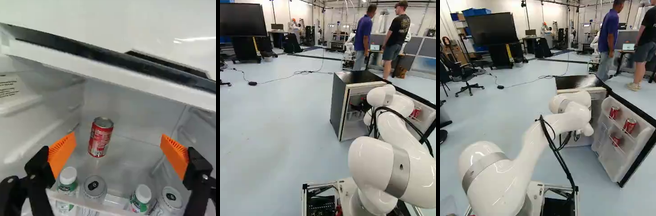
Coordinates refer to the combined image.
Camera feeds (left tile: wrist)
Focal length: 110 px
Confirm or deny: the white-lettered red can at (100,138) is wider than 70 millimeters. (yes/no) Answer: No.
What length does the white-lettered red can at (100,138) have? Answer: 113 millimeters.
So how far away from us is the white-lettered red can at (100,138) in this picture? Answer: 276 millimeters.
